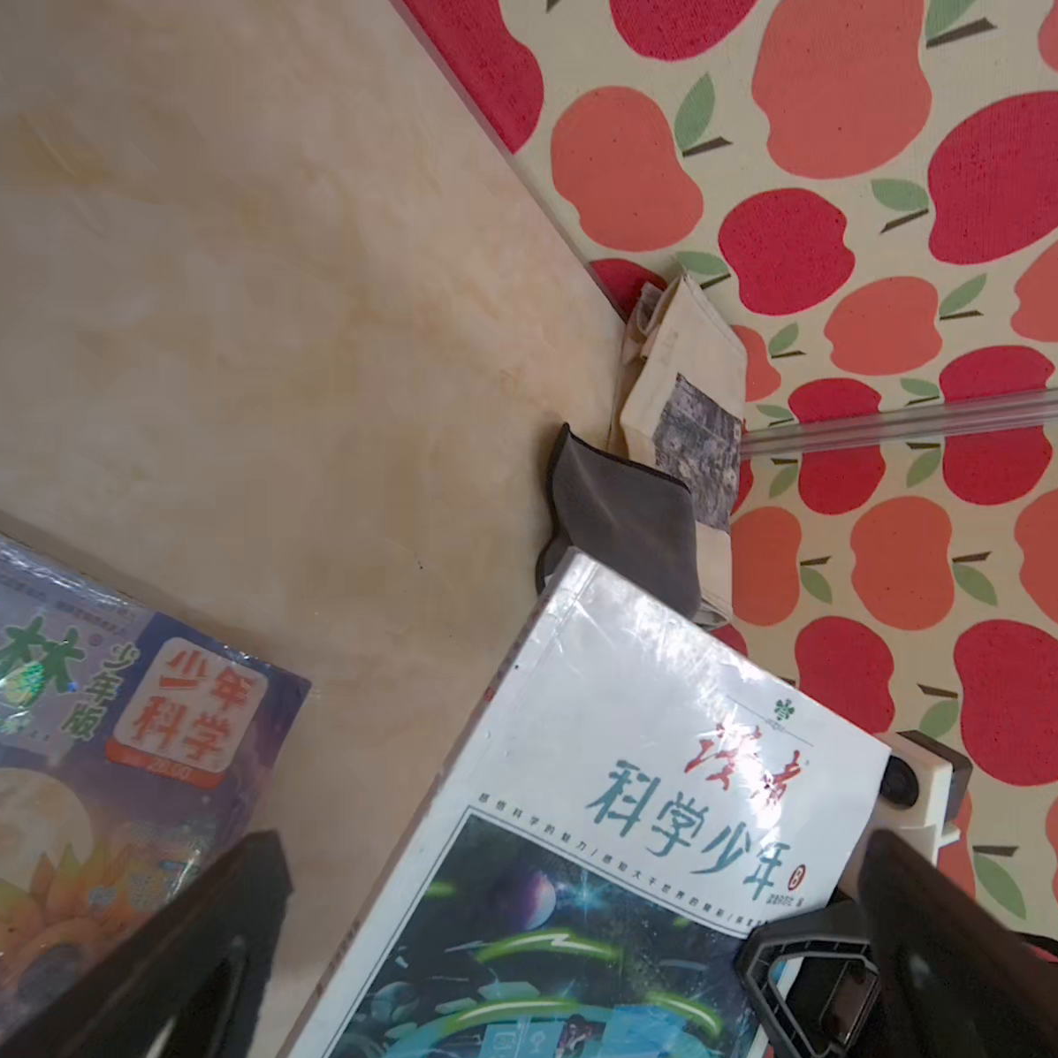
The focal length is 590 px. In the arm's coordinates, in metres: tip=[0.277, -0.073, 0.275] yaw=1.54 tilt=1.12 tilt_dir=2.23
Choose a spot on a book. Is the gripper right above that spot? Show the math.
Book: pixel (9, 749)
Spot straight below the gripper: (11, 713)
Error right in the image: about 0.000 m
Error up in the image: about -0.012 m
Image right, in the arm's axes = (cos(yaw), sin(yaw)) = (cos(1.54), sin(1.54)) = (0.031, 1.000)
Image up, in the arm's axes = (-sin(yaw), cos(yaw)) = (-1.000, 0.031)
Move = error right * image right + error up * image up = 0.000 * (0.031, 1.000) + (-0.012) * (-1.000, 0.031) = (0.012, 0.000) m
Goal = tip + move = (0.277, -0.073) + (0.012, 0.000) = (0.289, -0.073) m
Distance to move = sqrt(0.012^2 + 0.000^2) = 0.012 m
Lined up (within 0.02 m)? 0.012 < 0.02, so yes
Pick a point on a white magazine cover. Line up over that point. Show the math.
White magazine cover: pixel (645, 811)
Spot straight below the gripper: (11, 713)
Error right in the image: about 0.089 m
Error up in the image: about -0.021 m
Image right, in the arm's axes = (cos(yaw), sin(yaw)) = (cos(1.54), sin(1.54)) = (0.031, 1.000)
Image up, in the arm's axes = (-sin(yaw), cos(yaw)) = (-1.000, 0.031)
Move = error right * image right + error up * image up = 0.089 * (0.031, 1.000) + (-0.021) * (-1.000, 0.031) = (0.024, 0.088) m
Goal = tip + move = (0.277, -0.073) + (0.024, 0.088) = (0.301, 0.015) m
Distance to move = sqrt(0.024^2 + 0.088^2) = 0.091 m
Already lined up (within 0.02 m)? 0.091 >= 0.02, so no
